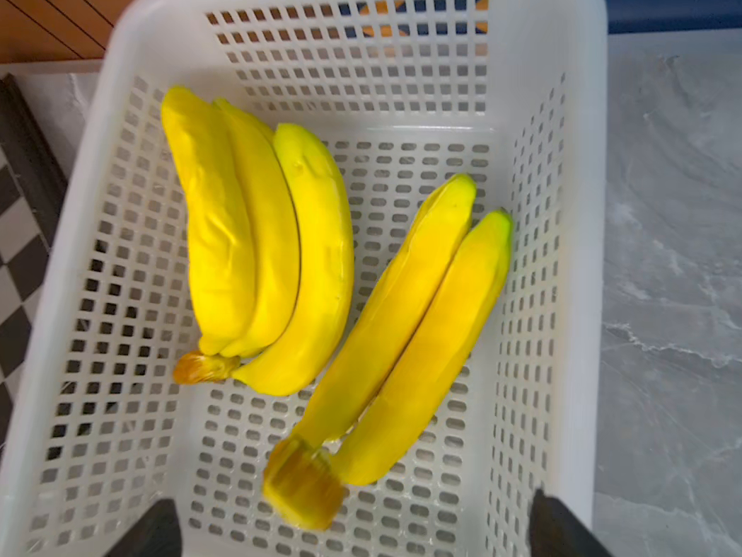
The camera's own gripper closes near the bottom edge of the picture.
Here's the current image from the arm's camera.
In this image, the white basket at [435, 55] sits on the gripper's right.
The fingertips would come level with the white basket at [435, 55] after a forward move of 9 in.
